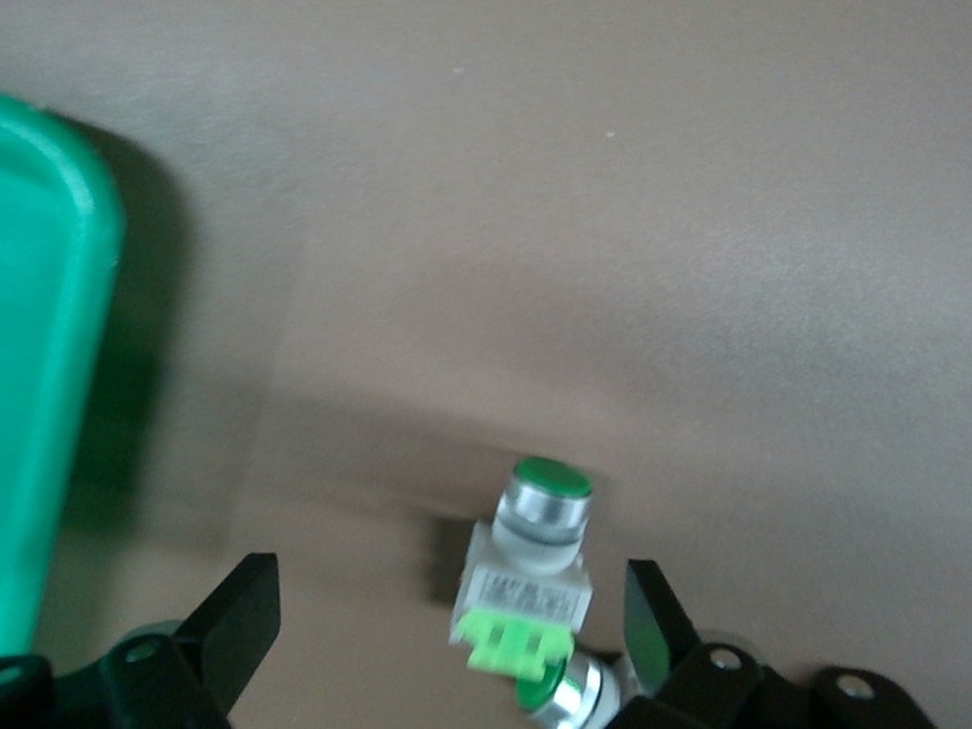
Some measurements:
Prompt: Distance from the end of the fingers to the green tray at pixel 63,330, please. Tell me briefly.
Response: From the fingertips, the distance to the green tray at pixel 63,330 comes to 12.7 centimetres.

